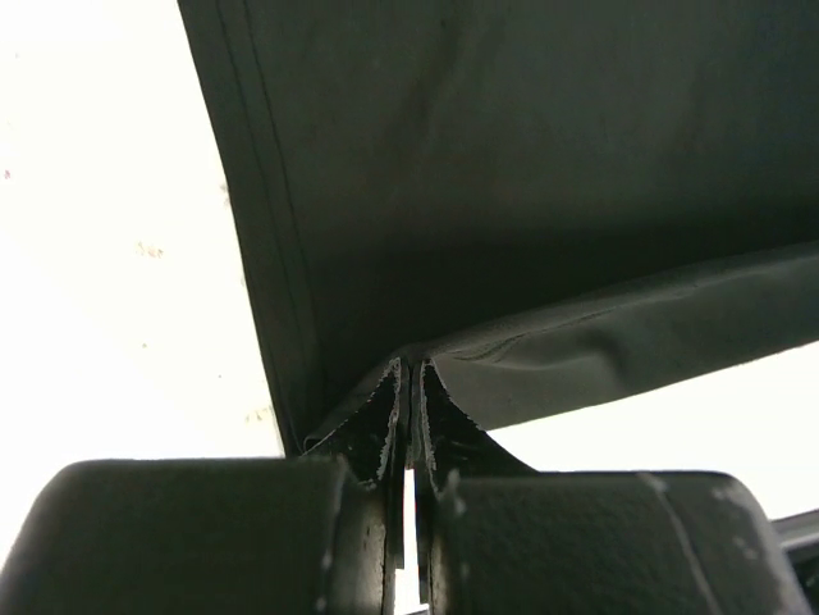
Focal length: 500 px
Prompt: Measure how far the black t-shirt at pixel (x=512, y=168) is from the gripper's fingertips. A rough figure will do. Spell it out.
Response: Three inches.

